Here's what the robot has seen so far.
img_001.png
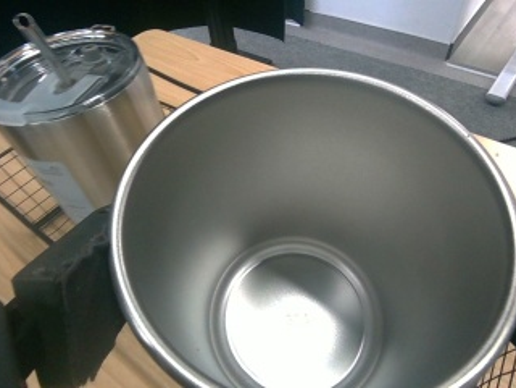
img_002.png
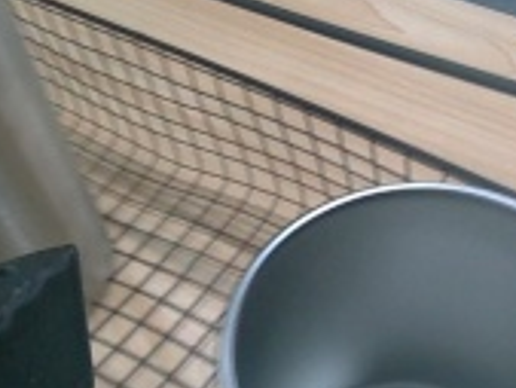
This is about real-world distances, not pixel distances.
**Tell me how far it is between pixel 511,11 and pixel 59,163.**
Approximately 1.525 meters.

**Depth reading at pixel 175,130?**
Approximately 0.341 meters.

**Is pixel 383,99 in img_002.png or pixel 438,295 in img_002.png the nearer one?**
Pixel 438,295 in img_002.png.

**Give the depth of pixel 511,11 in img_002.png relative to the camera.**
Approximately 1.541 meters.

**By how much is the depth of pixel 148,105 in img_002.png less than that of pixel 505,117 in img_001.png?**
1.008 meters.

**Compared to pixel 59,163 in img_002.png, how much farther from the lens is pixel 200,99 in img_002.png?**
Approximately 0.120 meters.

